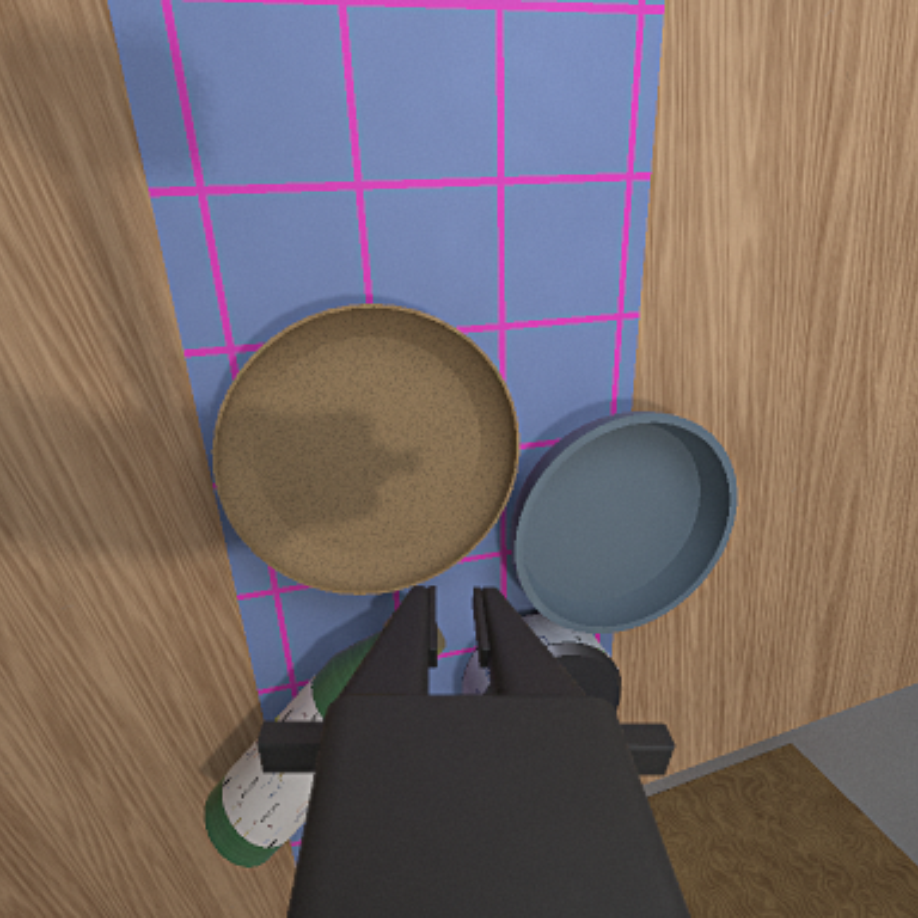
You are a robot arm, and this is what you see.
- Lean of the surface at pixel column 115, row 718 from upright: 90°
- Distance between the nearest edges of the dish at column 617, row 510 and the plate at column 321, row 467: 0.8 cm
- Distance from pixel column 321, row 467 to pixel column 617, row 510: 15.9 cm
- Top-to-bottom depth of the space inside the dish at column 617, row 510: 1.7 cm
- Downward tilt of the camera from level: 65°
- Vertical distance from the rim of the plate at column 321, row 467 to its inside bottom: 1.5 cm
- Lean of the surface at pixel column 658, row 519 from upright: 90°
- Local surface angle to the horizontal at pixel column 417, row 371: 0°
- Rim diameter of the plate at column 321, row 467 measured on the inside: 13.1 cm
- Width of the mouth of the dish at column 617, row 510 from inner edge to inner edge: 11.6 cm
